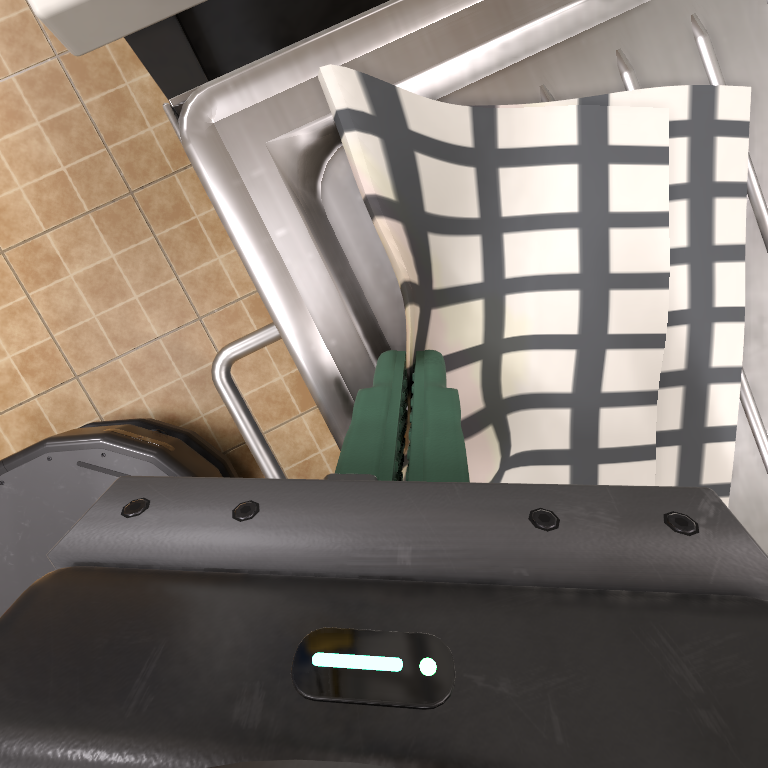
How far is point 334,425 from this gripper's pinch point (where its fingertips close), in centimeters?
6.4

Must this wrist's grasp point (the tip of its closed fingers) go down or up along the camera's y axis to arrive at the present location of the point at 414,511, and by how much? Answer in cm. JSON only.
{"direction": "down", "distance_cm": 2.6}

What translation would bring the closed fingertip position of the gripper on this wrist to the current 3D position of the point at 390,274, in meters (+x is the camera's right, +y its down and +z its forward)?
(-0.007, -0.052, 0.050)

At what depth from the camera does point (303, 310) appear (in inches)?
8.03

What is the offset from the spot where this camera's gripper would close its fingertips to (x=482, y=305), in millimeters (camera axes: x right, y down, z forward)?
(37, -34, 38)

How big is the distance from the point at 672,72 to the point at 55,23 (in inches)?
12.92

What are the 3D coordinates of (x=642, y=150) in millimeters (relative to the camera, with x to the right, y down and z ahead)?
(134, -121, 216)

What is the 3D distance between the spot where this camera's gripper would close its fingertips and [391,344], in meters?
0.056

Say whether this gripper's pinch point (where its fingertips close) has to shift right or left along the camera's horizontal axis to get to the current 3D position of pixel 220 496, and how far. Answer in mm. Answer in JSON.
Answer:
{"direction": "left", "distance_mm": 41}

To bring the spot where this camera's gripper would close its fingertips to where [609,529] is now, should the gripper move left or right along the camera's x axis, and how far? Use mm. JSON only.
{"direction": "right", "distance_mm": 24}

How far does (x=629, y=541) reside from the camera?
6.3 cm

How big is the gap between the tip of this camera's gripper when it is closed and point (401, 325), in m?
0.059

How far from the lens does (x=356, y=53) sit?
196 millimetres

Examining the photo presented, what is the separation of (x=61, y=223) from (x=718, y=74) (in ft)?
4.113

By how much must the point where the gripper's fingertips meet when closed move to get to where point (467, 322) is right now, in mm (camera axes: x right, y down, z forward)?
(28, -24, 32)

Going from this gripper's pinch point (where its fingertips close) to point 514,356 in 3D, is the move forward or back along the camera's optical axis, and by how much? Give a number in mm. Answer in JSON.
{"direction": "forward", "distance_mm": 53}

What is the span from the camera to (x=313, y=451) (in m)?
1.118

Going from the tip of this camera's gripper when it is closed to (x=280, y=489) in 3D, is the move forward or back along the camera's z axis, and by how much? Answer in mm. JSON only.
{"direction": "back", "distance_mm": 86}

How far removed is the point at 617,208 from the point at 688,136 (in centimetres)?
5.4

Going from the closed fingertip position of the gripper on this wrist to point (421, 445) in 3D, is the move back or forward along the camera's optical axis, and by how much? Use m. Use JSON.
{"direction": "back", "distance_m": 0.056}
